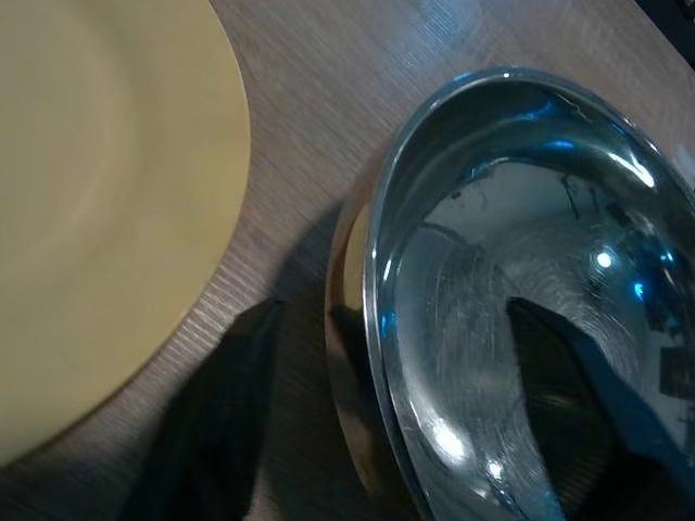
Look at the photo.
between point (391, 117) and point (449, 66) which is further from camera
(a) point (449, 66) (b) point (391, 117)
-> a
Of point (565, 125) and point (611, 431), which one is farther from the camera?
(a) point (565, 125) (b) point (611, 431)
-> a
Along the viewing direction, how far away is point (125, 162)?
(a) 1.8 inches (b) 3.6 inches (c) 5.1 inches (d) 2.6 inches
-> c
What's the camera depth reading for point (419, 178)?
(a) 5.5 inches (b) 8.0 inches
-> a
Is point (15, 109) at less than 2 inches from the camera?
(a) No (b) Yes
-> a
